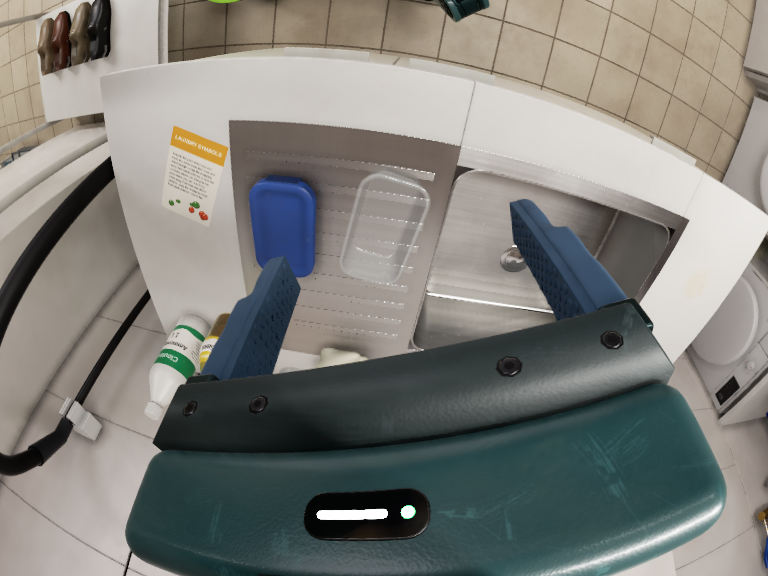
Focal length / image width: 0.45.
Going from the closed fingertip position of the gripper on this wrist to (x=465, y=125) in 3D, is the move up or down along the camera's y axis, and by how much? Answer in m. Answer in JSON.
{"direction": "up", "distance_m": 0.188}

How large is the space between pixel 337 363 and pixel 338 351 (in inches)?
0.96

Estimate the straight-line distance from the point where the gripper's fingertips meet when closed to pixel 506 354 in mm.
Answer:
98

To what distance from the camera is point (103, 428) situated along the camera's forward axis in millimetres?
623

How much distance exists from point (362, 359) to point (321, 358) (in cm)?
8.8

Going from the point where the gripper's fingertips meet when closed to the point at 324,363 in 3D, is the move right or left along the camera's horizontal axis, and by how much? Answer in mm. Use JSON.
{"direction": "left", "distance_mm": 124}

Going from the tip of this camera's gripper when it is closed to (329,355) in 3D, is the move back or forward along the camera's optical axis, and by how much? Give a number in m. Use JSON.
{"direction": "forward", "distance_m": 0.518}

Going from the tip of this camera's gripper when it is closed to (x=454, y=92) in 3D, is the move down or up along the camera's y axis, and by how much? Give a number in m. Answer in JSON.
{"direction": "up", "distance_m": 0.220}

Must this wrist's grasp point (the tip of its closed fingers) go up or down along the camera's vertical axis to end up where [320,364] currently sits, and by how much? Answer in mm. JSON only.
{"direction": "down", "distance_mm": 172}

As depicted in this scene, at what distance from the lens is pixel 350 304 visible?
605mm

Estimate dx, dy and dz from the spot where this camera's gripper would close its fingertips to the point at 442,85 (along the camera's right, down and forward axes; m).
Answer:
(0.064, -0.227, 0.214)

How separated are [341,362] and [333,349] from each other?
3.6 centimetres

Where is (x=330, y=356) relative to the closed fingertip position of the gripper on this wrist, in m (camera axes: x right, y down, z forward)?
(-0.112, 0.153, 0.515)

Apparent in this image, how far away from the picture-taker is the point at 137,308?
2.703 feet

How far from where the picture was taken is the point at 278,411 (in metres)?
0.064

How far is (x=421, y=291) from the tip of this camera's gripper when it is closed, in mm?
427

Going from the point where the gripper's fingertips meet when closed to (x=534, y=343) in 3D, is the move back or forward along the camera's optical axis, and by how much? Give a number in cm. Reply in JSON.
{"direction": "back", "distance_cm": 9.2}

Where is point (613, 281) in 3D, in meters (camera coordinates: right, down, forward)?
(0.064, -0.002, 0.082)

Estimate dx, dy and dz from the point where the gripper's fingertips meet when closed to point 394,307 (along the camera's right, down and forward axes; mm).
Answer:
(12, 52, 448)

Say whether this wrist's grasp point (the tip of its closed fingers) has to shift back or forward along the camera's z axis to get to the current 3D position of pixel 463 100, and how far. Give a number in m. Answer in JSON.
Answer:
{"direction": "forward", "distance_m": 0.224}
